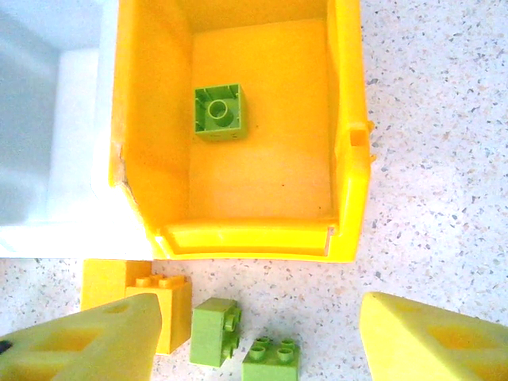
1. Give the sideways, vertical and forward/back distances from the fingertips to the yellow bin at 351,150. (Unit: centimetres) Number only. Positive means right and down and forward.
[3.9, -3.0, 5.7]
